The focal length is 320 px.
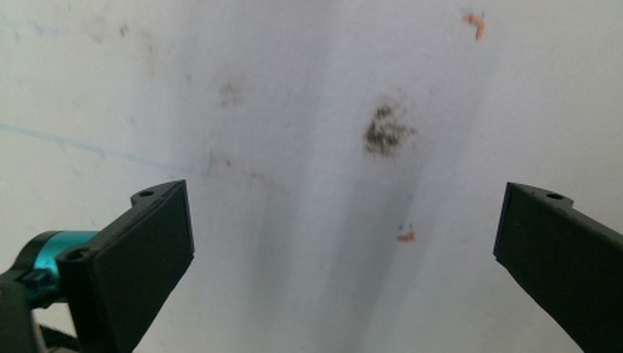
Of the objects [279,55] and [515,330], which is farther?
[515,330]

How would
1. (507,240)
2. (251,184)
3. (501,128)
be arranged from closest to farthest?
(507,240)
(501,128)
(251,184)

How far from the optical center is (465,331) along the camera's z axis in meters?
0.178

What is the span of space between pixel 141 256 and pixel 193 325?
15.4cm

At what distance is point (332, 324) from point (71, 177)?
0.172 metres

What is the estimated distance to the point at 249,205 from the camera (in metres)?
0.170

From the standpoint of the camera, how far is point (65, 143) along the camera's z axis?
173mm

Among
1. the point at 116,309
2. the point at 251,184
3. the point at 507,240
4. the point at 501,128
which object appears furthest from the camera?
the point at 251,184

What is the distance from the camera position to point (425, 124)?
147mm

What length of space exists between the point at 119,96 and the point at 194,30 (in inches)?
2.08

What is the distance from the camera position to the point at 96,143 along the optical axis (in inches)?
6.72

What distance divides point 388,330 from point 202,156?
0.469 feet

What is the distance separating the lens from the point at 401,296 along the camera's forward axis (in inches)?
6.93

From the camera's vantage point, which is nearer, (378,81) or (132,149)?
(378,81)

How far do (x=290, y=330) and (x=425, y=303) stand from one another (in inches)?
3.18

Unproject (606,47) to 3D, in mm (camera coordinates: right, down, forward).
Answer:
(121, -53, 131)

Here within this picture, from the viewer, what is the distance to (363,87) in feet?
0.479

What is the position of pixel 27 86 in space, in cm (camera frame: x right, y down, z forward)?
(-14.9, -4.7, 16.6)

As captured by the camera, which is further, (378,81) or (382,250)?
(382,250)

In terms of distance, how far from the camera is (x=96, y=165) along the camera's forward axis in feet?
0.573

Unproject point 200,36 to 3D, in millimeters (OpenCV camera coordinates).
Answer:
(-52, -66, 148)

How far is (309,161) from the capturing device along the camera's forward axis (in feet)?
0.523
